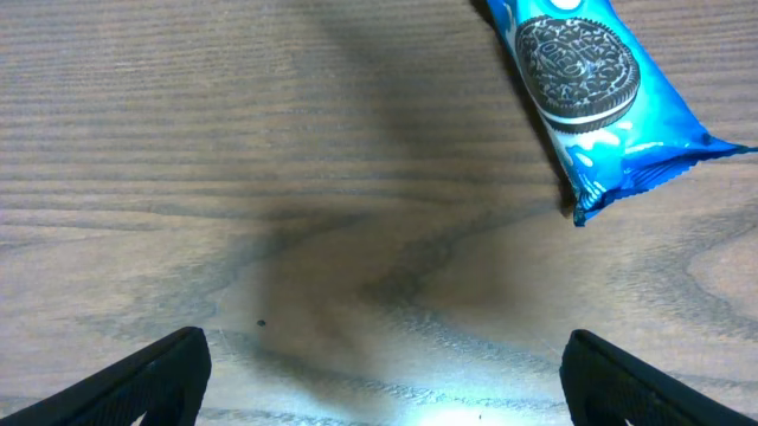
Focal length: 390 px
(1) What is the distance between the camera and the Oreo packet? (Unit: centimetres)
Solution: 12.8 cm
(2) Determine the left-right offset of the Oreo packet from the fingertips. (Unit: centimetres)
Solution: right 8.4 cm
